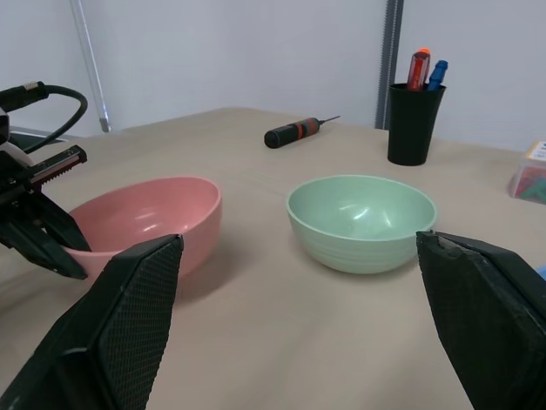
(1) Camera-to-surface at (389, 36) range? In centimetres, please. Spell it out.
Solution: eighty centimetres
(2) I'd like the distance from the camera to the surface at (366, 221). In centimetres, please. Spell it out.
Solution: thirty-five centimetres
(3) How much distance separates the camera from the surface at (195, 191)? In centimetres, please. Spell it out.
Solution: thirty-three centimetres
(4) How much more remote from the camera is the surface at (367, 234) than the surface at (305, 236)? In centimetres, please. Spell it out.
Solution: six centimetres
